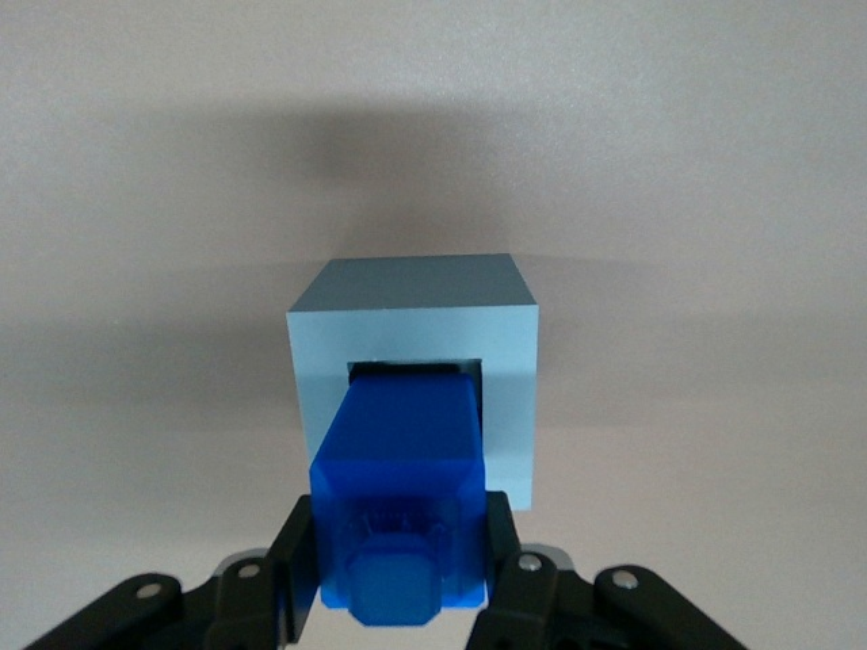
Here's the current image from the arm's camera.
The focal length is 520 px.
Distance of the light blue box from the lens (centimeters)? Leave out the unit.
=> 18.9
